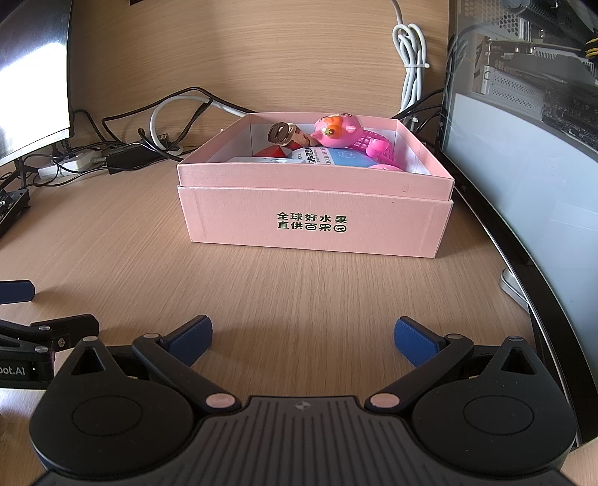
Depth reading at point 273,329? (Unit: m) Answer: 0.158 m.
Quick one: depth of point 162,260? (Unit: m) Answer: 0.205 m.
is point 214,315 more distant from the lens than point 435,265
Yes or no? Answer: No.
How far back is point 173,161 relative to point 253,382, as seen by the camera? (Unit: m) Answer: 0.251 m.
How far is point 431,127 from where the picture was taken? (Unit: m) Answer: 0.344 m.
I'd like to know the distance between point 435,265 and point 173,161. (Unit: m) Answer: 0.384 m.
